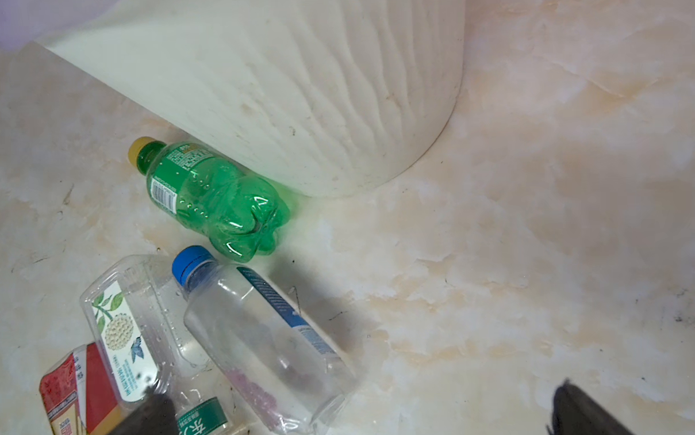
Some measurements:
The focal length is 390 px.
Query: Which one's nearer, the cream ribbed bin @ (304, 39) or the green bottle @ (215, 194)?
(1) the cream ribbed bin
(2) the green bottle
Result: (1) the cream ribbed bin
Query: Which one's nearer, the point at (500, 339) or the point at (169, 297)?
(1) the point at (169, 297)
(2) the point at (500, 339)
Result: (2) the point at (500, 339)
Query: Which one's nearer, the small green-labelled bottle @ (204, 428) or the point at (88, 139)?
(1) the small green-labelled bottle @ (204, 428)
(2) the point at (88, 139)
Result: (1) the small green-labelled bottle @ (204, 428)
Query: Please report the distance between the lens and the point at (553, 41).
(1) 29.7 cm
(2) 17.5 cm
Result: (1) 29.7 cm
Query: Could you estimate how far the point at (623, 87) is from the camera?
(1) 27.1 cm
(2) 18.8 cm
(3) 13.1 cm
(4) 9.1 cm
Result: (1) 27.1 cm
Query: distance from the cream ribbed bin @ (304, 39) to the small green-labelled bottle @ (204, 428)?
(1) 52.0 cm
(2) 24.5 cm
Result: (2) 24.5 cm
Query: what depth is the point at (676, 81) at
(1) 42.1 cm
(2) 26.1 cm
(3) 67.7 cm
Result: (2) 26.1 cm
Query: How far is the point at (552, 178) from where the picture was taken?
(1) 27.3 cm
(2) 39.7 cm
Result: (1) 27.3 cm
